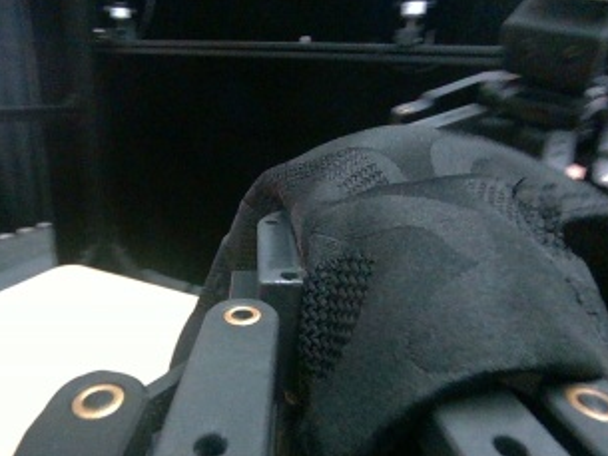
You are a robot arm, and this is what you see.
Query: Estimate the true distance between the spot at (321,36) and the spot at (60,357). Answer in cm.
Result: About 95 centimetres
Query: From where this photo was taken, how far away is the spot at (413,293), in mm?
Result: About 70 millimetres
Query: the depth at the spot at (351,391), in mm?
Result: About 68 millimetres
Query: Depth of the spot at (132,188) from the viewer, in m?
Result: About 1.41 metres
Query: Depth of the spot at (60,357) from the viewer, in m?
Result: About 0.44 metres
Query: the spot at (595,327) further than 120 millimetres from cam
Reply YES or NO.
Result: NO
